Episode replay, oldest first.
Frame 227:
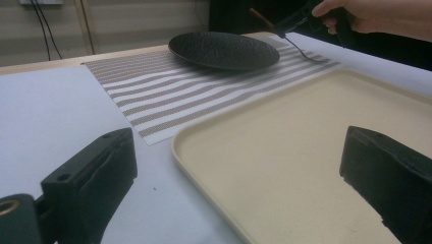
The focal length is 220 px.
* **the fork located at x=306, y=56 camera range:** 19.3 inches
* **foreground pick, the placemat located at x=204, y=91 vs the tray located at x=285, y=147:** the tray
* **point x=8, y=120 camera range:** 9.1 inches
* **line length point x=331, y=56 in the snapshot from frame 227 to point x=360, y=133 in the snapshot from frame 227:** 19.7 inches
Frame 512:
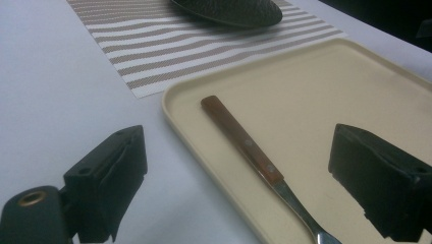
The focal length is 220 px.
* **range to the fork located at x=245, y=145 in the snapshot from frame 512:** 7.2 inches
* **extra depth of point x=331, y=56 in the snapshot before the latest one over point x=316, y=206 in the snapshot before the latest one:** 13.1 inches
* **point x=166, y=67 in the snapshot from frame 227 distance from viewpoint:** 14.8 inches
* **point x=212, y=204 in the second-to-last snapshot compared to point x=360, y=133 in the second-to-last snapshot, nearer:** point x=360, y=133 in the second-to-last snapshot
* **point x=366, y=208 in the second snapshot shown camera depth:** 3.0 inches
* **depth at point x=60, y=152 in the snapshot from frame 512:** 6.1 inches
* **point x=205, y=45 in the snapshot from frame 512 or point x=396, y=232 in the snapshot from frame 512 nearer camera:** point x=396, y=232 in the snapshot from frame 512
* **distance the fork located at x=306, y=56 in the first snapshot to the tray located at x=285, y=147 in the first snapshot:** 13.3 inches
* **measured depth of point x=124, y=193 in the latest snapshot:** 3.0 inches
